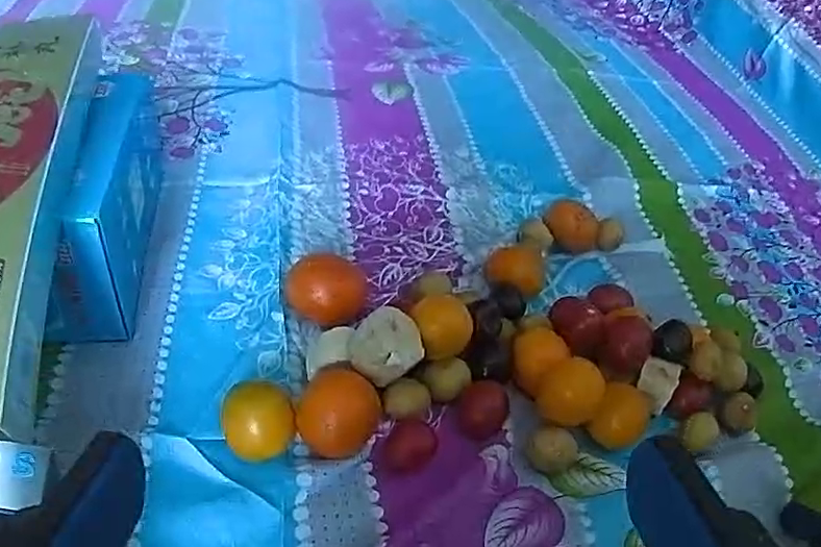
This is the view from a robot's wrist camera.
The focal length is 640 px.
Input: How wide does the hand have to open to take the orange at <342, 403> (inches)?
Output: About 1.5 inches.
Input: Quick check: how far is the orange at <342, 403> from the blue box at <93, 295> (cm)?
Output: About 13.7 centimeters.
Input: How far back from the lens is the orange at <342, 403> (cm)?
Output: About 29.1 centimeters.
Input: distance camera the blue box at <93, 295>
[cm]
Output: About 30.2 centimeters.
